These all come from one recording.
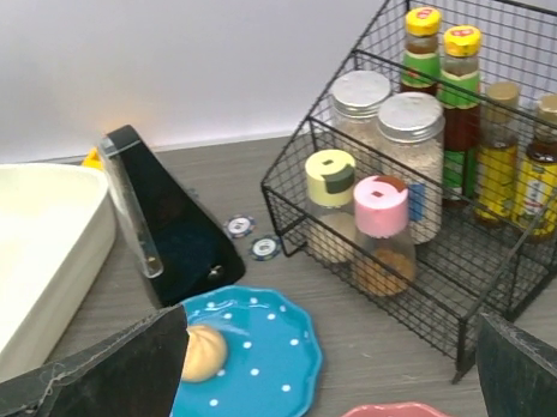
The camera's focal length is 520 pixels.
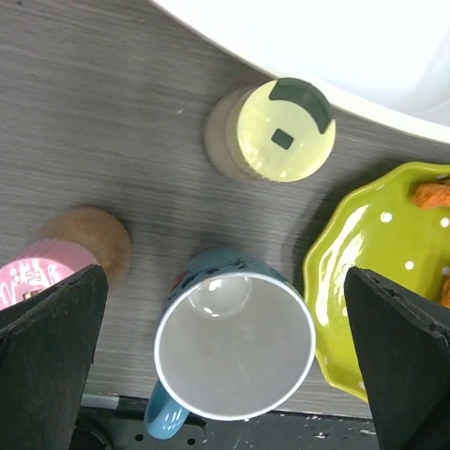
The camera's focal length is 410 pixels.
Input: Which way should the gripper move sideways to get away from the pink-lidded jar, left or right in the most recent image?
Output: right
